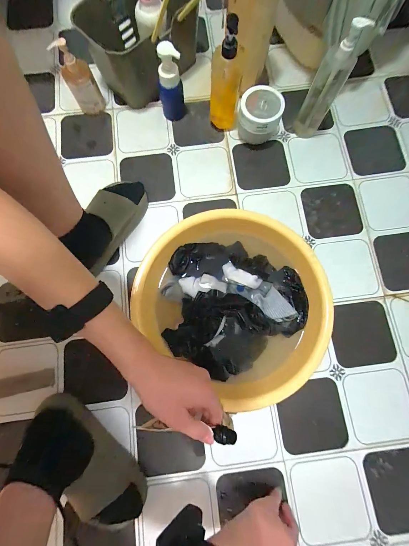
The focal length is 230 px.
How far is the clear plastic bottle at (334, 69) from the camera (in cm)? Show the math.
Edges: (368, 18), (296, 136)
Physical span ≈ 30.9 cm
Span in the image = √((368 - 296)² + (136 - 18)²) = 138 px
Distance from the camera = focal length · physical span / span in the image = 230 · 30.9 / 138 = 51.5 cm
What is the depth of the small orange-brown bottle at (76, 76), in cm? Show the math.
Edges: (56, 39), (98, 114)
Physical span ≈ 21.1 cm
Span in the image = √((98 - 56)² + (114 - 39)²) = 86 px
Distance from the camera = focal length · physical span / span in the image = 230 · 21.1 / 86 = 56.4 cm
